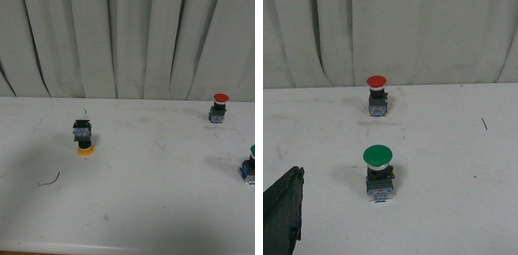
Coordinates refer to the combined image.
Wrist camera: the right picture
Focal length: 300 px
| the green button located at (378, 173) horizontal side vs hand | left |
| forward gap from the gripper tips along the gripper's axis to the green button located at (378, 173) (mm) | 209 |
